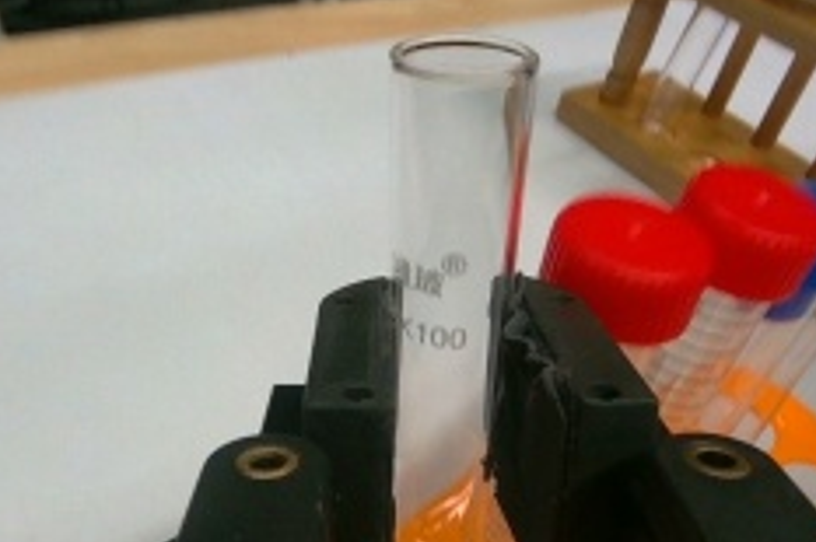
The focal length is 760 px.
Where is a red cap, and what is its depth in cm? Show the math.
Location: (628, 257)
Opposite edges: (554, 231), (695, 301)
Size in pixels = sqrt((695 - 554)^2 + (301 - 231)^2) = 157 px
Actual size ≈ 1.9 cm
Distance = focal length * actual size / size in pixels = 760 * 1.9 / 157 = 9.2 cm
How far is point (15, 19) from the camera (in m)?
1.668
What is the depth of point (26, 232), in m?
0.267
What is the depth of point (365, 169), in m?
0.318
